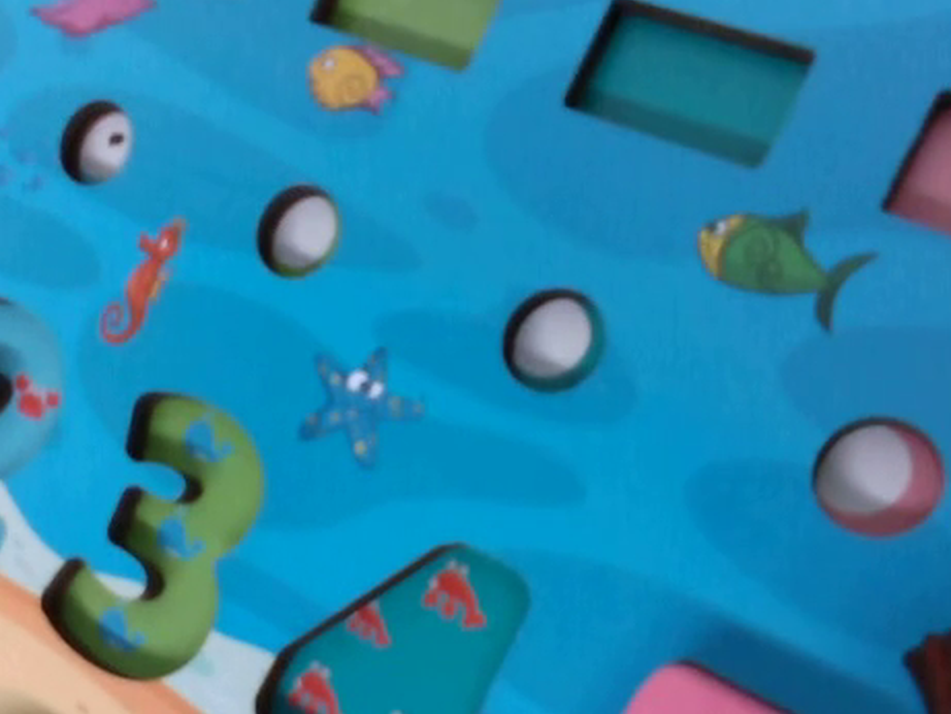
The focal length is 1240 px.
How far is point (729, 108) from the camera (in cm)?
14.7
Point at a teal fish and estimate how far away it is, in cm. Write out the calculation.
Location: (753, 252)
Edges: (713, 223), (844, 283)
Apparent span = √((844 - 713)² + (283 - 223)²) = 144 px
Actual span ≈ 1.6 cm
Distance from the camera = focal length × actual span / apparent span = 1240 × 1.6 / 144 = 13.8 cm
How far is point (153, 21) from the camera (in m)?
0.184
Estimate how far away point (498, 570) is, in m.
0.154
